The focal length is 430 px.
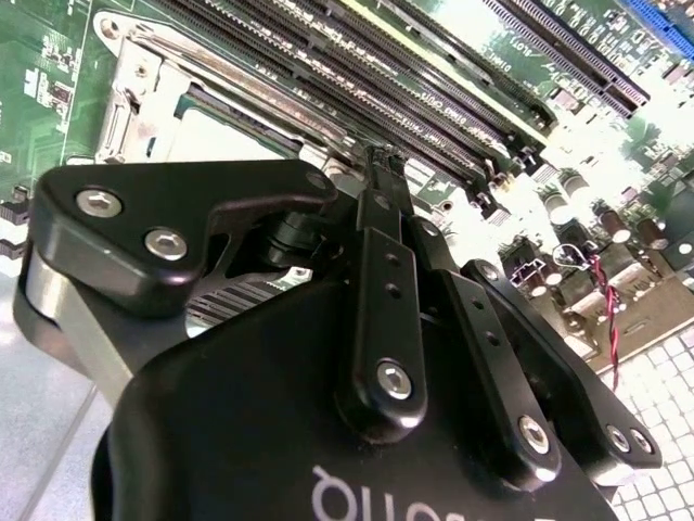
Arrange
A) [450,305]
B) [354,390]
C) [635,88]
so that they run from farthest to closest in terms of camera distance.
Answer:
[635,88]
[450,305]
[354,390]

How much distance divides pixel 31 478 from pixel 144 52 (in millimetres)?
146

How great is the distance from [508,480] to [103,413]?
0.161 m

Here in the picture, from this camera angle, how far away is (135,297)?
7.1 cm

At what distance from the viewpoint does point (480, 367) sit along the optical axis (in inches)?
3.28

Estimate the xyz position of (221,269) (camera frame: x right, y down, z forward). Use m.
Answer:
(-0.030, 0.003, 0.104)

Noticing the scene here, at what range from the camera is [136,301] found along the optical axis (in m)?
0.071

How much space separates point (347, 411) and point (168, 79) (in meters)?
0.116

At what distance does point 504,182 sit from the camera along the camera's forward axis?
0.140m

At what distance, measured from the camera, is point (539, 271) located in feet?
0.566

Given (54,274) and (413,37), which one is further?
(413,37)

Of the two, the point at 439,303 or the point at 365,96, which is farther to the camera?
the point at 365,96

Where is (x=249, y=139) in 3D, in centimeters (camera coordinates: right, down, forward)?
(-3.1, -4.0, 14.3)

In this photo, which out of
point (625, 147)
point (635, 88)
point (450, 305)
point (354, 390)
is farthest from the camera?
point (625, 147)

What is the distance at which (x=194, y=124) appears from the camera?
0.140 metres

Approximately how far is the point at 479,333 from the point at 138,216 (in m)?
0.071

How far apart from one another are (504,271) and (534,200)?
0.108ft

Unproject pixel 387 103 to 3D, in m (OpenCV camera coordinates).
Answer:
(0.014, -0.050, 0.138)

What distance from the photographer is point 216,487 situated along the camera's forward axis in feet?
0.169

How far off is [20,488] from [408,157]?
0.173 metres

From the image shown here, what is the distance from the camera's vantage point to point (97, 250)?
6.8 centimetres

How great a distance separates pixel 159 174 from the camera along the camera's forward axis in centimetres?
8.8

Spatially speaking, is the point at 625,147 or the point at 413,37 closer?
the point at 413,37
